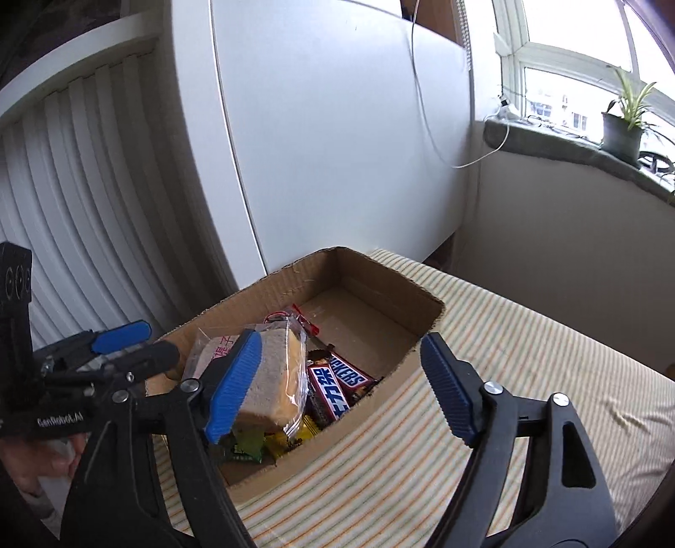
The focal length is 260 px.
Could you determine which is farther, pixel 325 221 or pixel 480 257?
pixel 480 257

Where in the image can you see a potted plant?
[625,127]

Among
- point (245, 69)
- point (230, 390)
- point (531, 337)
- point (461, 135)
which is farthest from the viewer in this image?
point (461, 135)

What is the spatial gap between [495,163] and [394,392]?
2.036ft

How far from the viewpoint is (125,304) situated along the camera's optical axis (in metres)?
0.284

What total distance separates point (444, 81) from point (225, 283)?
0.544m

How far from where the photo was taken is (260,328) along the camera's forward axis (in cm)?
21.1

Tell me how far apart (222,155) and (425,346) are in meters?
0.213

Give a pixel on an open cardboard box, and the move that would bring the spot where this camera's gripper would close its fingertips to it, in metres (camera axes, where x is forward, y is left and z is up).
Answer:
(380, 270), offset (0.145, -0.043, 0.032)

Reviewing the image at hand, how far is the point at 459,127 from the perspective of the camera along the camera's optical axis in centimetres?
49.9

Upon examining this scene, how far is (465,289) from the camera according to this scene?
311mm

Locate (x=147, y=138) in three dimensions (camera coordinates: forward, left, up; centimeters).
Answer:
(22.9, 23.8, 16.0)

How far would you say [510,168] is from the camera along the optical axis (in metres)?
0.522

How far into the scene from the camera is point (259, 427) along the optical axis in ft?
0.541

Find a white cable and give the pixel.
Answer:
(422, 106)

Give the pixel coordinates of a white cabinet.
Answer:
[329, 127]

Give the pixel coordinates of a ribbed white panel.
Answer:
[85,177]

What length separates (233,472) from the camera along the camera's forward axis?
153mm

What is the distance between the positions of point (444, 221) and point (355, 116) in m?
0.403

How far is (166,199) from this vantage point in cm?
28.0

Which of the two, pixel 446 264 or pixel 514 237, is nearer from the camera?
pixel 514 237

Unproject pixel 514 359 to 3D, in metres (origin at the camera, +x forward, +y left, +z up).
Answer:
(0.216, -0.185, -0.098)

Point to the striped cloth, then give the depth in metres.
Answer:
[527, 358], 0.211 metres
